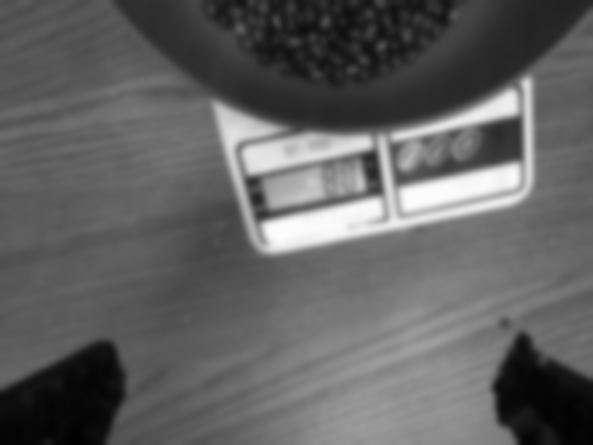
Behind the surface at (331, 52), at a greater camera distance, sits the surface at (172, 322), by eight centimetres.
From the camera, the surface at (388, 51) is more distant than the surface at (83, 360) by eight centimetres.
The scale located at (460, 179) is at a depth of twenty centimetres.
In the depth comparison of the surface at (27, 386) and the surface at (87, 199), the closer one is the surface at (27, 386).
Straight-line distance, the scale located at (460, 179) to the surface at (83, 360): eighteen centimetres.
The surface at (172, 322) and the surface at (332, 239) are eleven centimetres apart.
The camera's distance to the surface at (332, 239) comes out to twenty-one centimetres.
